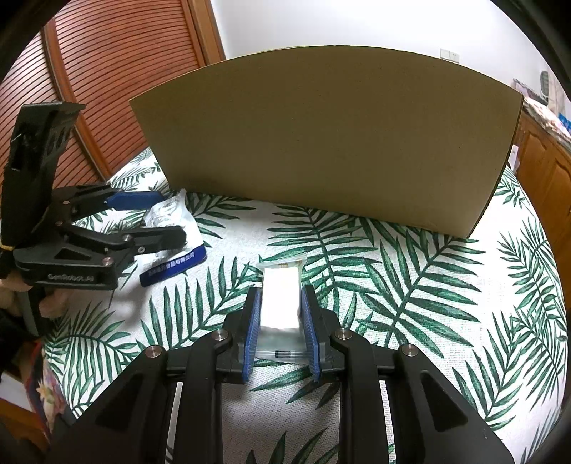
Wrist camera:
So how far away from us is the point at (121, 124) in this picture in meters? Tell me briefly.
Seen from the camera, the point at (121, 124) lies at a depth of 0.560 m.

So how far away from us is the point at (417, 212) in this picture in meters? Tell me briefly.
Seen from the camera, the point at (417, 212) lies at a depth of 0.131 m.

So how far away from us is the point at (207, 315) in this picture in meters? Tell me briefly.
Seen from the camera, the point at (207, 315) lies at a depth of 0.125 m.

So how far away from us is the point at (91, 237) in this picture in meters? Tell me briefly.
Seen from the camera, the point at (91, 237) lies at a depth of 0.101 m.

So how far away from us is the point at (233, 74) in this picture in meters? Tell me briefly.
Seen from the camera, the point at (233, 74) lies at a depth of 0.107 m.

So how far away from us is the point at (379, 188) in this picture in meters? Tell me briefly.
Seen from the camera, the point at (379, 188) lies at a depth of 0.133 m.

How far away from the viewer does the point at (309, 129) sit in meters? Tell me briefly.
Relative to the camera, the point at (309, 129) sits at a depth of 0.123 m.

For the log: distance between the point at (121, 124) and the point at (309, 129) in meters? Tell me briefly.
The Euclidean distance from the point at (121, 124) to the point at (309, 129) measures 0.802 m.

